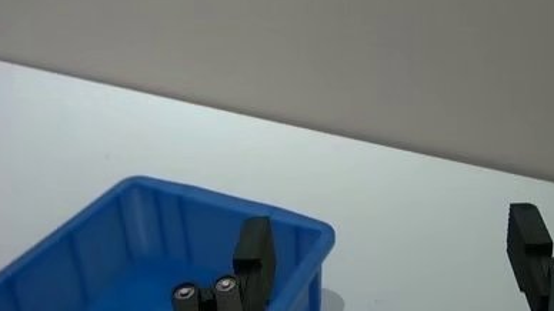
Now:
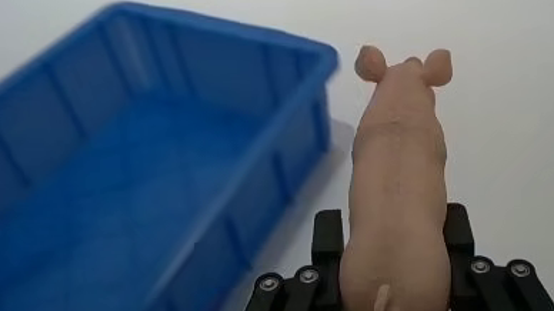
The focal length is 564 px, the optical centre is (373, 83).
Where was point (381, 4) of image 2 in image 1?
[359, 178]
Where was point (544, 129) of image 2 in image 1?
[509, 298]
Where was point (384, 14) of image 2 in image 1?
[362, 187]
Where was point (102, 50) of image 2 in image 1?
[115, 220]
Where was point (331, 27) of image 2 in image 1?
[315, 199]
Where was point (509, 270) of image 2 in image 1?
on the gripper
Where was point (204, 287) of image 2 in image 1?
out of view
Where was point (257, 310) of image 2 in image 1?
on the gripper
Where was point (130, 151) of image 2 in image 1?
out of view
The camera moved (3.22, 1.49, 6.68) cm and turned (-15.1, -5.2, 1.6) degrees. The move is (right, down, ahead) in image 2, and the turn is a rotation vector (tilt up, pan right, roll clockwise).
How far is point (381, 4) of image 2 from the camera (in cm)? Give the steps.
Match in image 1: (359, 178)
Lens distortion: small
Corrected for the turn = (359, 178) rotated by (15.1, 5.2, -1.6) degrees = (411, 28)
Shift in x = 411 - 381 = 30 px
Pixels from centre = 411 - 373 = 38 px
Depth = (focal length × move right - pixels from centre × move ahead) / shift = (564 × 3.22 - 38 × 6.68) / 30 = (1816.08 - 253.84) / 30 = 1562.24 / 30 = 52.1 cm
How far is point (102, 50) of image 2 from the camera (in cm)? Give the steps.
Match in image 1: (115, 220)
Lens distortion: small
Corrected for the turn = (115, 220) rotated by (15.1, 5.2, -1.6) degrees = (183, 73)
Shift in x = 183 - 102 = 81 px
Pixels from centre = 183 - 373 = -190 px
Depth = (focal length × move right - pixels from centre × move ahead) / shift = (564 × 3.22 - (-190) × 6.68) / 81 = (1816.08 - (-1269.2)) / 81 = 3085.28 / 81 = 38.1 cm
